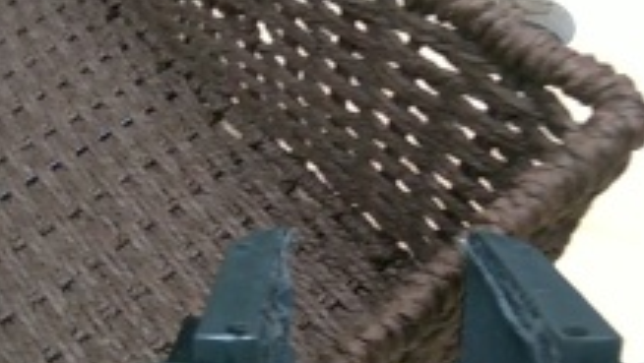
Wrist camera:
the spot at (480, 95) distance from viewpoint (metres) ... 0.182
the spot at (45, 81) distance from viewpoint (metres) ... 0.299
the spot at (326, 84) distance from viewpoint (metres) ... 0.232
the spot at (140, 340) distance from viewpoint (metres) ... 0.223
the spot at (577, 45) distance from viewpoint (metres) ... 0.327
the spot at (96, 116) distance from viewpoint (metres) ... 0.286
sensor-to-spot at (57, 131) distance (metres) ... 0.281
